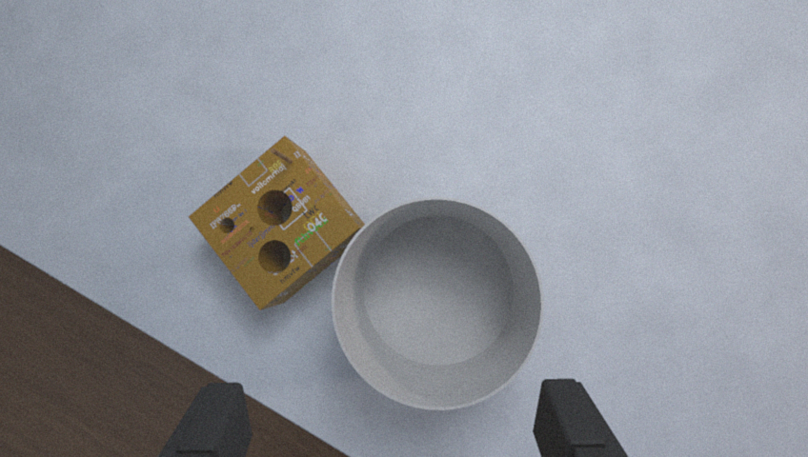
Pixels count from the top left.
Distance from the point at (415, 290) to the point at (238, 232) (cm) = 19.1
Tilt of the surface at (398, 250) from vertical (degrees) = 90
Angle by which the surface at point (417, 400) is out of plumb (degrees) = 1
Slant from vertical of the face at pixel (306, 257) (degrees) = 90
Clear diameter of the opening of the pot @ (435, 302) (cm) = 16.5
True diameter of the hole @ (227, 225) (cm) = 1.6
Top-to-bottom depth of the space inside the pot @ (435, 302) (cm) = 12.5
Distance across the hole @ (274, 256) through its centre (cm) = 3.3
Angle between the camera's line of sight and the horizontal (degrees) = 84
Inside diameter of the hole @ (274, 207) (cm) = 3.5
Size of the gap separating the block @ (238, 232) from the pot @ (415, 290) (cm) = 1.2
